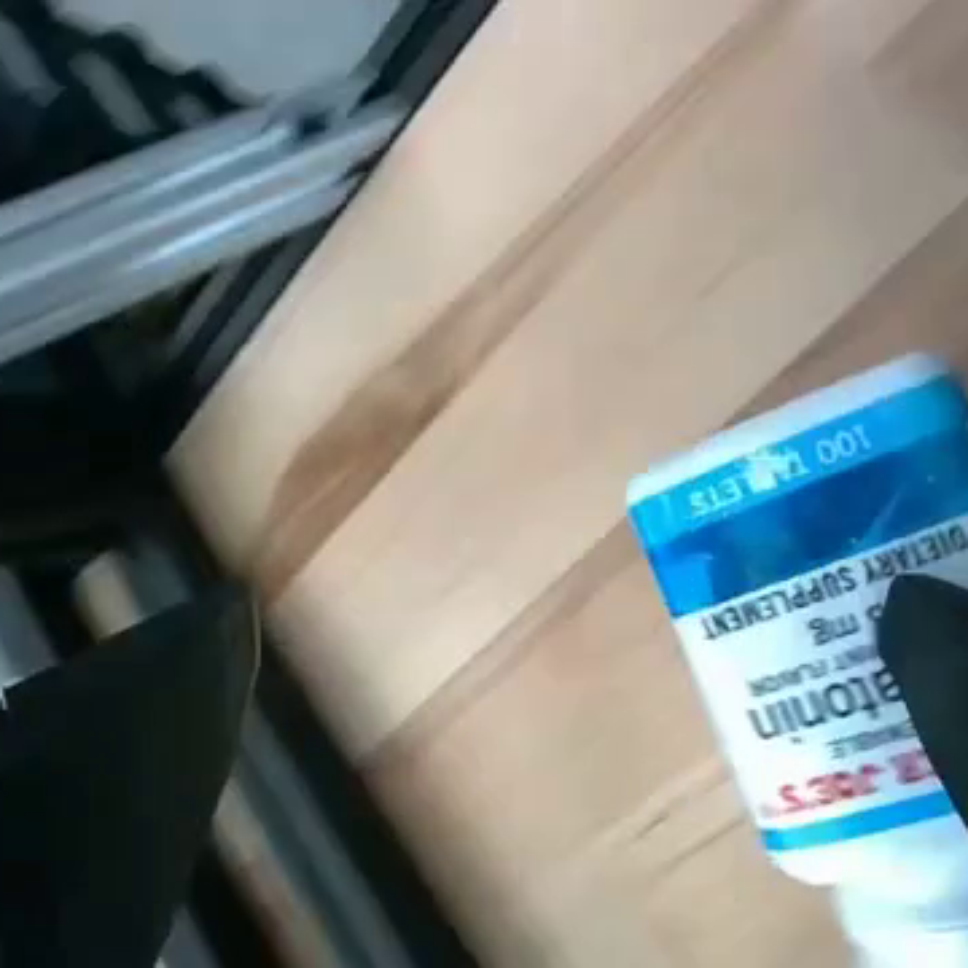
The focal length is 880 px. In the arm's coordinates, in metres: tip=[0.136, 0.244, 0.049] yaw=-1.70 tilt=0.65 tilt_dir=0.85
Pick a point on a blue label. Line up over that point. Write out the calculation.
Blue label: pixel (821, 522)
Spot straight below the gripper: (663, 609)
Error right in the image: about 0.023 m
Error up in the image: about 0.013 m
Image right, in the arm's axes = (cos(yaw), sin(yaw)) = (cos(-1.70), sin(-1.70)) = (-0.129, -0.992)
Image up, in the arm's axes = (-sin(yaw), cos(yaw)) = (0.992, -0.129)
Move = error right * image right + error up * image up = 0.023 * (-0.129, -0.992) + 0.013 * (0.992, -0.129) = (0.010, -0.024) m
Goal = tip + move = (0.136, 0.244) + (0.010, -0.024) = (0.146, 0.220) m
Distance to move = sqrt(0.010^2 + (-0.024)^2) = 0.026 m
Already lined up (within 0.02 m)? 0.026 >= 0.02, so no
